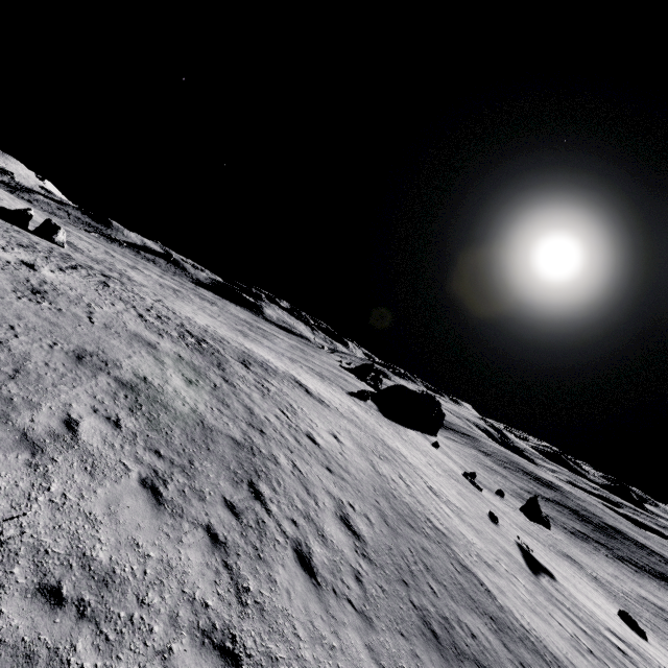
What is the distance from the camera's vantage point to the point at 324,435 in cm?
1803

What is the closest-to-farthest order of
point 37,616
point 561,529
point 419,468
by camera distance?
point 37,616 → point 419,468 → point 561,529

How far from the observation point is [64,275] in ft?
62.3

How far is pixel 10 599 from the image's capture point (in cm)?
429

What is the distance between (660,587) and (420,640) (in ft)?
243

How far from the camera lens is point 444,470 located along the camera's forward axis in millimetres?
36438

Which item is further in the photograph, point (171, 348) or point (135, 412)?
point (171, 348)

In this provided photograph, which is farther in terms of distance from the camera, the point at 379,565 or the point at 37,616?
the point at 379,565

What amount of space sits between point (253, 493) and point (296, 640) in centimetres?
371

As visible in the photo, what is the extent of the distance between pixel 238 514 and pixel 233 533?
0.68 metres

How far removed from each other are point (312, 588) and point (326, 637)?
1022 mm

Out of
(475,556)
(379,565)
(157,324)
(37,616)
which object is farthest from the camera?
(157,324)

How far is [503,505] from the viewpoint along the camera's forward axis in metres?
48.4

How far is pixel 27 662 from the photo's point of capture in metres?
3.91

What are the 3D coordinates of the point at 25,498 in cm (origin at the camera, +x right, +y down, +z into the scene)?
(-505, 269, 546)

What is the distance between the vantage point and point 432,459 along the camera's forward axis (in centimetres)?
3734

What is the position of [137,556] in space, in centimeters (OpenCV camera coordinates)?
(-342, 388, 581)

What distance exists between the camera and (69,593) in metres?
4.73

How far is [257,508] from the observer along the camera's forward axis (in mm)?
8977

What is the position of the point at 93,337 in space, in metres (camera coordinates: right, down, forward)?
(-9.15, 0.14, 12.70)

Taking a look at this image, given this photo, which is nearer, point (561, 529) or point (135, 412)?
point (135, 412)

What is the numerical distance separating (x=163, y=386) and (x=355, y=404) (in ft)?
93.1

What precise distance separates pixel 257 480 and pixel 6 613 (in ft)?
20.6
